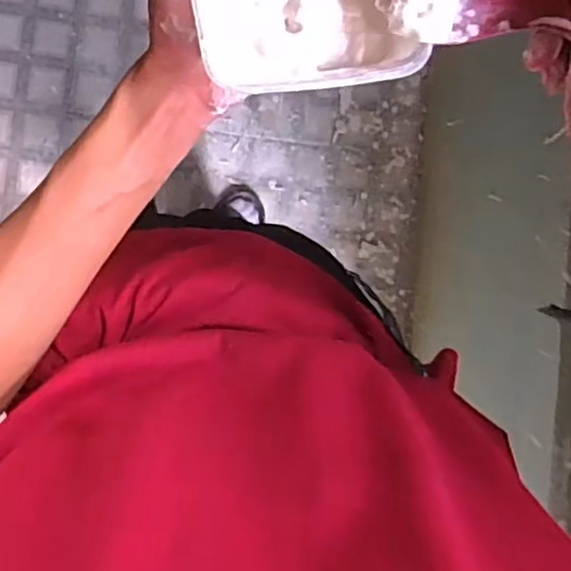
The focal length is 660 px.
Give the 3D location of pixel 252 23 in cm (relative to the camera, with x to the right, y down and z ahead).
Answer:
(-1.7, -13.7, 32.4)

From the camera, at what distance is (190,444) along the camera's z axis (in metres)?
0.30

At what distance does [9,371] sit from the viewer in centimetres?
34.9

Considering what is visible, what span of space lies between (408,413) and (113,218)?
18.4 cm

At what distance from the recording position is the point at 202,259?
0.45 m

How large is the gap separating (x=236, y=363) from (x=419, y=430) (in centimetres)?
9.5

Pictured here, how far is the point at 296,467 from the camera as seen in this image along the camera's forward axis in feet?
0.98

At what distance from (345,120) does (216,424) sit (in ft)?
3.88

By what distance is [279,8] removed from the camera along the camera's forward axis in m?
0.32

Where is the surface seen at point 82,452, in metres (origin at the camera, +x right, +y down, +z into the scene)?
(-0.089, 0.069, 0.295)

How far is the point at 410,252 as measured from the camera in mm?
1529

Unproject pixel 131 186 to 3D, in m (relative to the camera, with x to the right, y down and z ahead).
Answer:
(-0.085, -0.055, 0.351)

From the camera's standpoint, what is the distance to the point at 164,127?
34.7 cm

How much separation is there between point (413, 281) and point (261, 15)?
49.71 inches

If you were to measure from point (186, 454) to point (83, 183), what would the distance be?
0.480 ft

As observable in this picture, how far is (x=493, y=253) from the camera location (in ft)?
4.10

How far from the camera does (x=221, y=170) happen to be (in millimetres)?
1395
